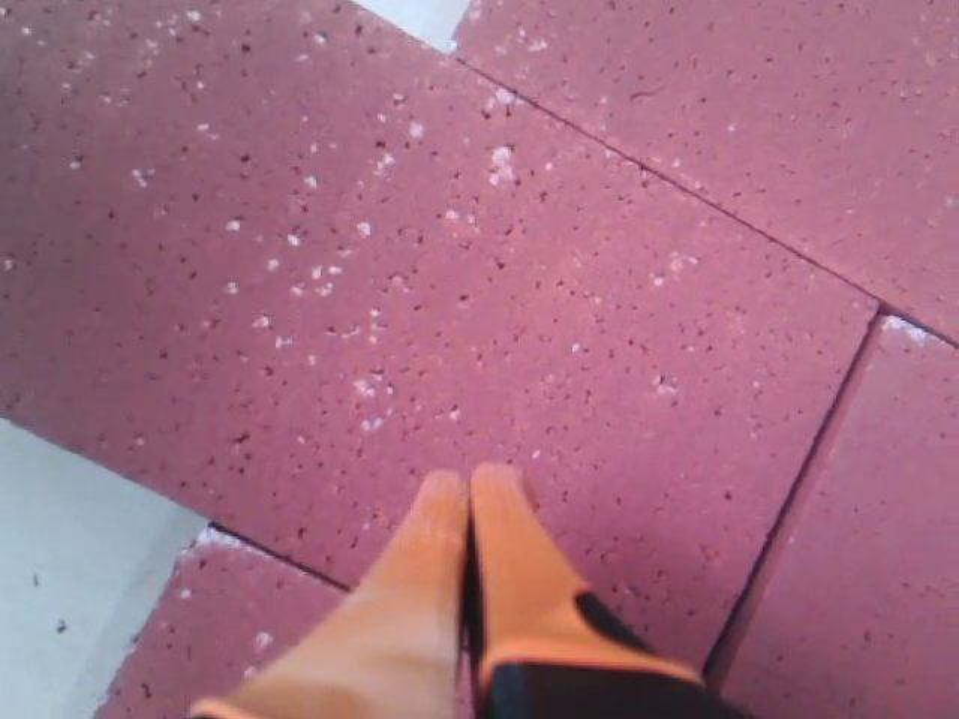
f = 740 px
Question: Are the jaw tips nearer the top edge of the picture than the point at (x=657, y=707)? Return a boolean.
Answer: True.

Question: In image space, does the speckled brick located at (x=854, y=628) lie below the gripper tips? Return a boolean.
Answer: True.

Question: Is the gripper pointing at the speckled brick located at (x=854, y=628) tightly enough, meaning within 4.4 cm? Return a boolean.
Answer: False

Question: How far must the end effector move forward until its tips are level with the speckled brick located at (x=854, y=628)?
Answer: 4.1 cm forward.

